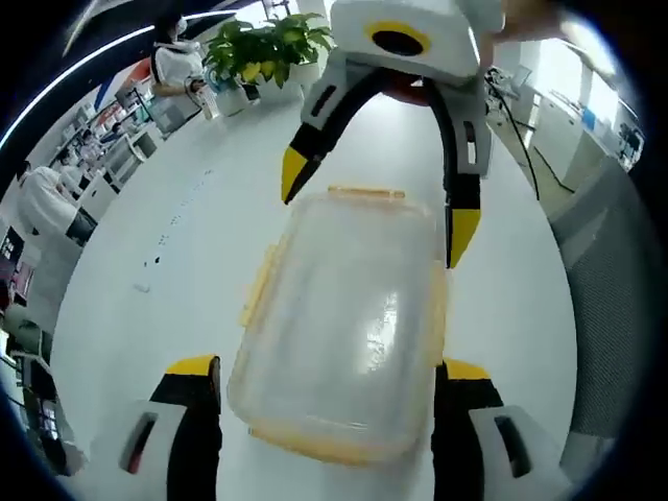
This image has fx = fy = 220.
Operator: the camera and the white table seen at (x=157, y=271) less than 10 cm apart? Answer in JSON.
Robot: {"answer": false}
Operator: What is the depth value of pixel (x=187, y=160) (centimeters)? No need to be exact. Answer in JSON.
Robot: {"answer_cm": 48}
Operator: Give me the depth of pixel (x=285, y=222). Report lengths in centimeters. No need to be exact. Answer in JSON.
Robot: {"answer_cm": 27}
Operator: pixel (x=327, y=420) further than 6 cm from cam
Answer in JSON.
Robot: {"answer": true}
Operator: Estimate the true distance between the white table seen at (x=157, y=271) and pixel (x=187, y=160). Report lengths in centimeters. No need to be exact. Answer in JSON.
Robot: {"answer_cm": 38}
Operator: Of the two, pixel (x=461, y=116) and pixel (x=268, y=237), which is closest to the camera? Answer in JSON.
Robot: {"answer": "pixel (x=461, y=116)"}
